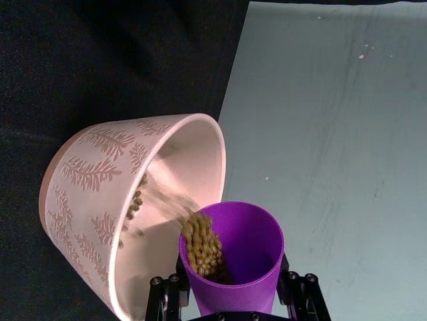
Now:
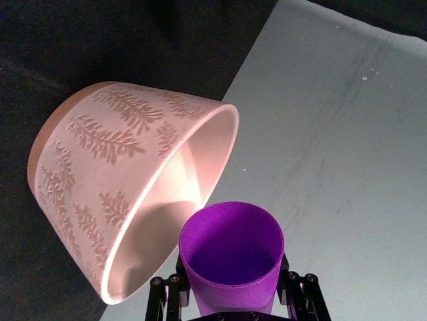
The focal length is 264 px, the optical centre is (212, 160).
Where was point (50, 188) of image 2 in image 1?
[57, 227]
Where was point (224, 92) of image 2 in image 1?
[218, 108]
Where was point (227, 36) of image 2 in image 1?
[203, 57]
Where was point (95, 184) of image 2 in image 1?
[87, 212]
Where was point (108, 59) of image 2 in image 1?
[88, 105]
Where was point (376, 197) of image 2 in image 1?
[412, 171]
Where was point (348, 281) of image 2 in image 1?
[410, 267]
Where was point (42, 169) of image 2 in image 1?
[48, 213]
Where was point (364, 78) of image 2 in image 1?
[361, 56]
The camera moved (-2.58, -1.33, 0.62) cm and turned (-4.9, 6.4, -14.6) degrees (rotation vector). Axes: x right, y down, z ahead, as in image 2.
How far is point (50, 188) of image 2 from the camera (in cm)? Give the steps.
Same point in image 1: (57, 227)
Lens distortion: small
Corrected for the turn = (57, 227) rotated by (4.9, -6.4, 14.6) degrees = (7, 160)
Shift in x = 7 - 50 = -43 px
Pixels from centre = 7 - 212 = -205 px
Depth = (focal length * move right - pixels from centre * move ahead) / shift = (264 * (-2.58) - (-205) * 0.62) / (-43) = (-681.12 - (-127.1)) / (-43) = -554.02 / (-43) = 12.9 cm
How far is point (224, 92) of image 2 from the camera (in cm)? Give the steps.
Same point in image 1: (218, 108)
Lens distortion: small
Corrected for the turn = (218, 108) rotated by (4.9, -6.4, 14.6) degrees = (205, 84)
Shift in x = 205 - 224 = -19 px
Pixels from centre = 205 - 212 = -7 px
Depth = (focal length * move right - pixels from centre * move ahead) / shift = (264 * (-2.58) - (-7) * 0.62) / (-19) = (-681.12 - (-4.34)) / (-19) = -676.78 / (-19) = 35.6 cm
